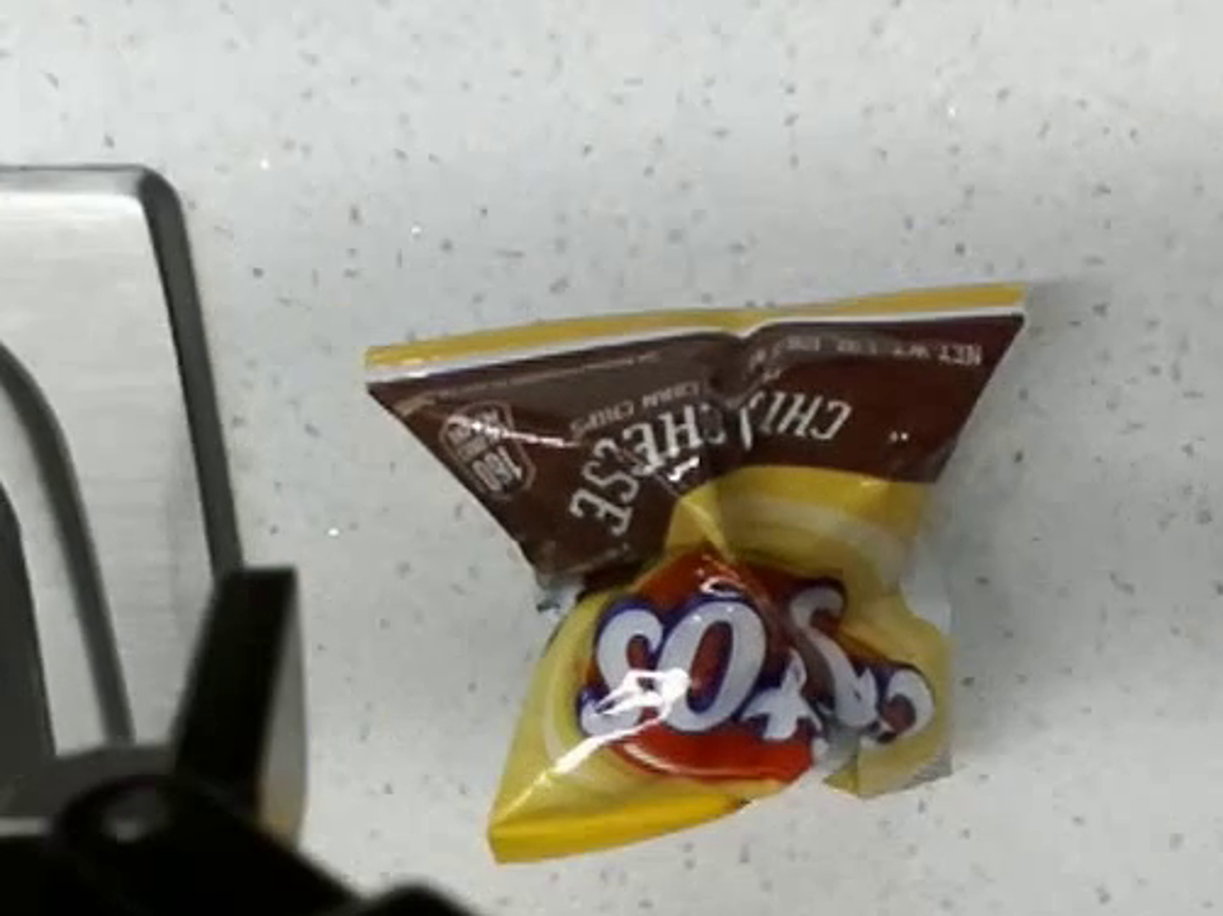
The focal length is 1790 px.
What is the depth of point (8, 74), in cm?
36.9
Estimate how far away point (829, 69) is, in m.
0.360
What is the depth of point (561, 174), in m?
0.370
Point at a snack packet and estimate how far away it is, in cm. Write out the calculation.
Position in the image: (693, 451)
Opposite edges: (691, 311), (757, 794)
Apparent span = sqrt((757 - 691)**2 + (794 - 311)**2) = 487 px
Physical span ~ 9.6 cm
Distance = focal length * physical span / apparent span = 1790 * 9.6 / 487 = 35.3 cm
